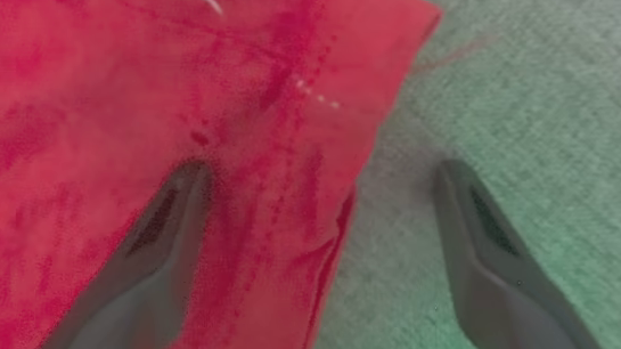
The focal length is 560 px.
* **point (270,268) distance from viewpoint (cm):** 10.3
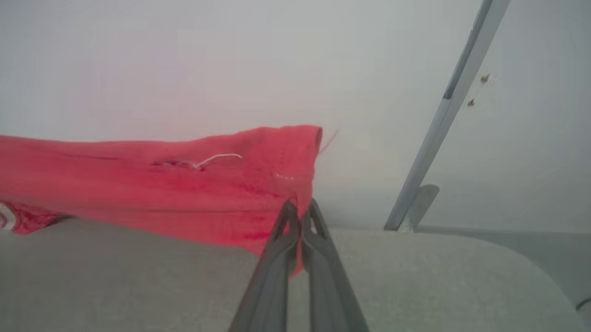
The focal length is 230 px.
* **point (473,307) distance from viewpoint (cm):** 23.3
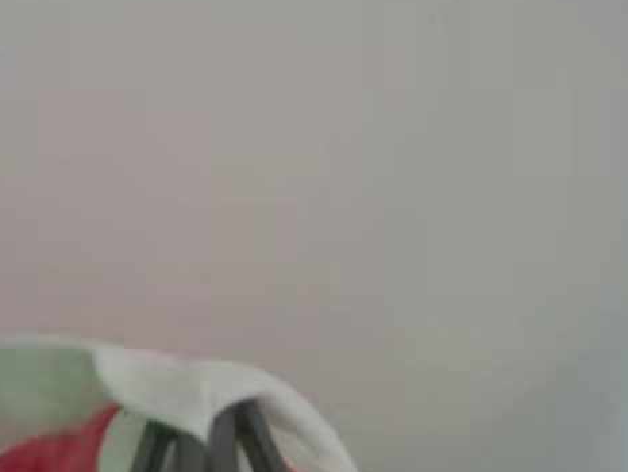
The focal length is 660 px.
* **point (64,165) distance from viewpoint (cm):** 29.9
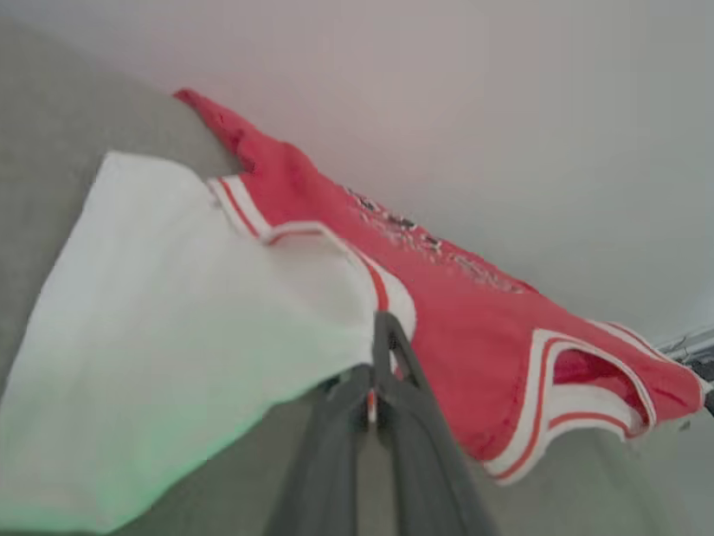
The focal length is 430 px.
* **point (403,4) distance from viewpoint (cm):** 32.6
